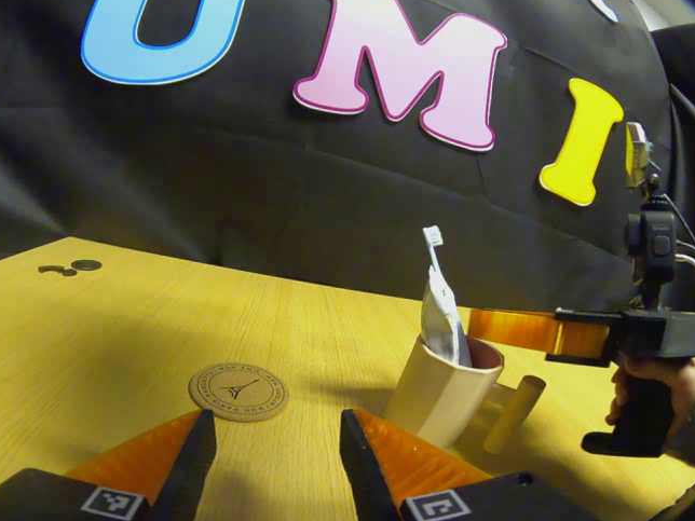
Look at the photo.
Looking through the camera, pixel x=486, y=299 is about 72.5 cm away.
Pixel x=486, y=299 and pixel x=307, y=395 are 55.0 cm apart.
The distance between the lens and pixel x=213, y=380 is 28.2 cm.
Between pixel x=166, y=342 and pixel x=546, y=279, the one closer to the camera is pixel x=166, y=342.
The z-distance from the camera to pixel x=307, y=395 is 30.1 cm.
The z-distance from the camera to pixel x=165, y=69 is 40.7 cm.
